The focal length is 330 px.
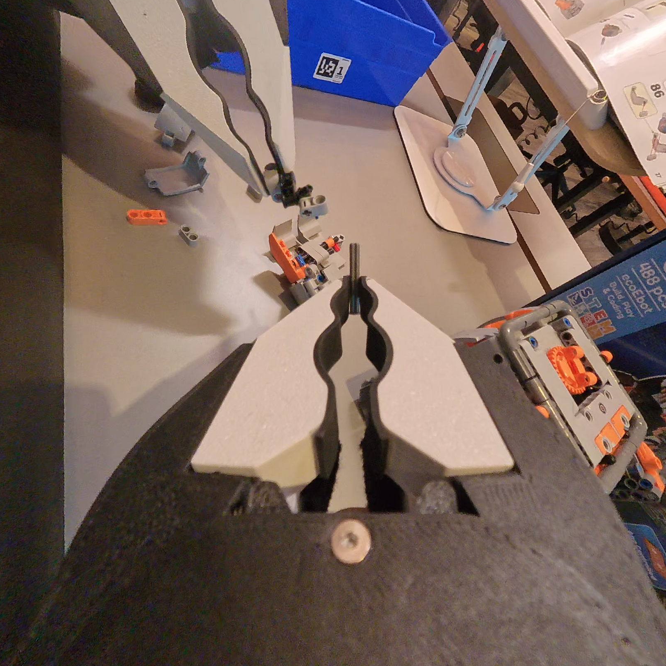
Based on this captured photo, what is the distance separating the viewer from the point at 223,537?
53 mm

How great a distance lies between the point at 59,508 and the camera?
0.164 m

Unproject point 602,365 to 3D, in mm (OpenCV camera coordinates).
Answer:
(176, 20, 205)

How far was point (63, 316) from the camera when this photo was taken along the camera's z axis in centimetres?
19.7

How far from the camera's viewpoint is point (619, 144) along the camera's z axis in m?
0.260

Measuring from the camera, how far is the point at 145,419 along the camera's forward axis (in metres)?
0.199

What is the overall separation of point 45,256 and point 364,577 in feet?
0.763

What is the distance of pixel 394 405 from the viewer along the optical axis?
0.076 meters

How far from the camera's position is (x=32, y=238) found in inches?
7.60

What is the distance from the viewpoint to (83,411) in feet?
0.621

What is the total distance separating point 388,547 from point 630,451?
8.28 inches

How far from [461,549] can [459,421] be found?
27 millimetres

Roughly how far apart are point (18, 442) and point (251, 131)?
30.2 centimetres

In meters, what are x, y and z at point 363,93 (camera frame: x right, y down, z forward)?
(0.043, -0.320, 0.419)

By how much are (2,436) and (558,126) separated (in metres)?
0.474

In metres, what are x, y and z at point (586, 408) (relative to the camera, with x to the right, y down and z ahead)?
(0.143, 0.041, 0.179)

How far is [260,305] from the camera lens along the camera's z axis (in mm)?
254
